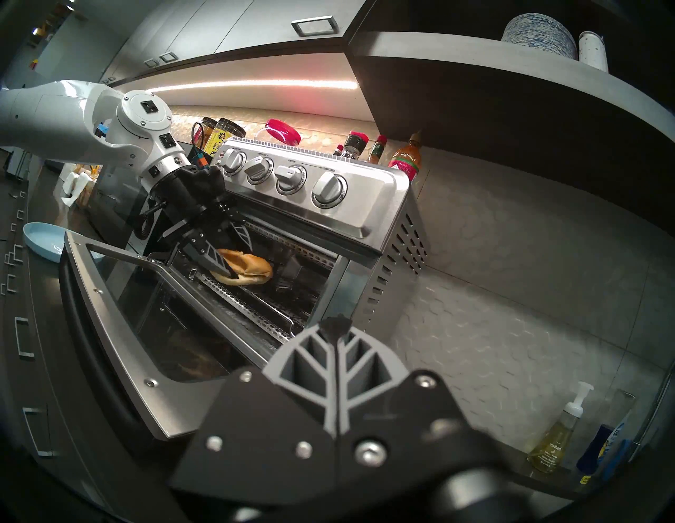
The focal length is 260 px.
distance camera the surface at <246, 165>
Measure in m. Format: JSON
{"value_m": 0.395}
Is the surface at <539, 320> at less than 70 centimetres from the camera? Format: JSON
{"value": true}
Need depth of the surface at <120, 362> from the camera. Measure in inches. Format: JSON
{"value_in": 6.5}
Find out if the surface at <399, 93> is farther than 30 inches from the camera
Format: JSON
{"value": false}
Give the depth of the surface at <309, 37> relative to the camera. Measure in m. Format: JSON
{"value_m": 0.485}
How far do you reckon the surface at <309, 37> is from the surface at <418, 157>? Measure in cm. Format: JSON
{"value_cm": 34.4}
